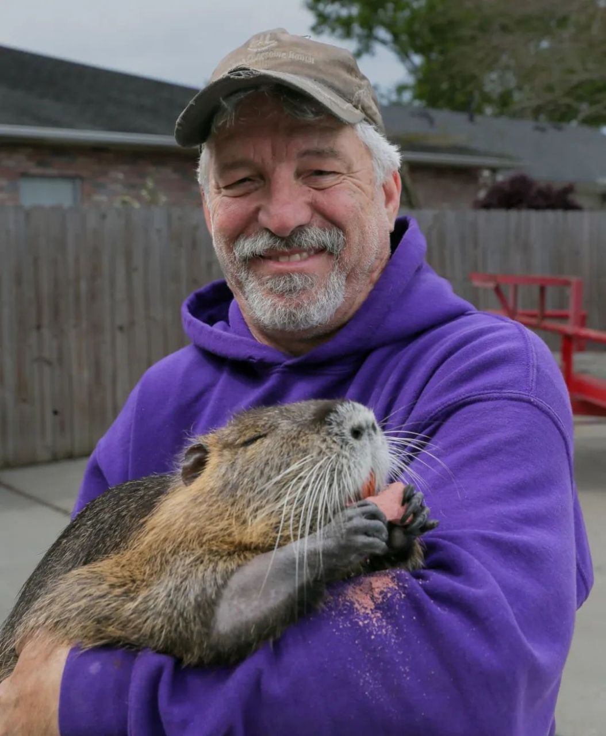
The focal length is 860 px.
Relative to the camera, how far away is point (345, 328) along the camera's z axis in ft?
6.50

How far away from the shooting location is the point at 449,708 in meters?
1.23

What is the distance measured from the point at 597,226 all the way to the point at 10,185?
850 cm

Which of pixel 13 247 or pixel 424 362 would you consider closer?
pixel 424 362

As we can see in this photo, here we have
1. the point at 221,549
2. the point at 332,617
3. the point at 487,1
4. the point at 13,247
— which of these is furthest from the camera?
the point at 487,1

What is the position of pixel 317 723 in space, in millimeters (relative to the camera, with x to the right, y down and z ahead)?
(21, 516, 1247)

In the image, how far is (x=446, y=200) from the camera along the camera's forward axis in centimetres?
1878

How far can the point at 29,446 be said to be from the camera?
7410mm

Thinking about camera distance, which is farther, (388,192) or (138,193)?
(138,193)

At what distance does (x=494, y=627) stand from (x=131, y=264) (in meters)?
7.04

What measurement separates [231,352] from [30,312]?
5571 millimetres

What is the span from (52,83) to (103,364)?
8.76m

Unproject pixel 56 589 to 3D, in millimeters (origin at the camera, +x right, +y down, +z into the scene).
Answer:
(-523, 471, 1820)

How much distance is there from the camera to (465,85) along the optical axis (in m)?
32.2

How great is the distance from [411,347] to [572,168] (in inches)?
1022

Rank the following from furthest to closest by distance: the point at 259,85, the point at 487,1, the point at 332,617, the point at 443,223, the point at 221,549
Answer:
the point at 487,1 > the point at 443,223 > the point at 259,85 > the point at 221,549 > the point at 332,617

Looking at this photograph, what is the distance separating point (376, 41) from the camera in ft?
115

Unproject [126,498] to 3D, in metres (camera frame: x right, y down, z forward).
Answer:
(-0.41, 0.30, 2.01)

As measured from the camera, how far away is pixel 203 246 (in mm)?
8438

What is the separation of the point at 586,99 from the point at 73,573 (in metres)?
33.2

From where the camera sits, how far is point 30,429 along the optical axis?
24.2 feet

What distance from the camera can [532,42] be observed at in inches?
1039

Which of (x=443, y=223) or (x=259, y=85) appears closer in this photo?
(x=259, y=85)
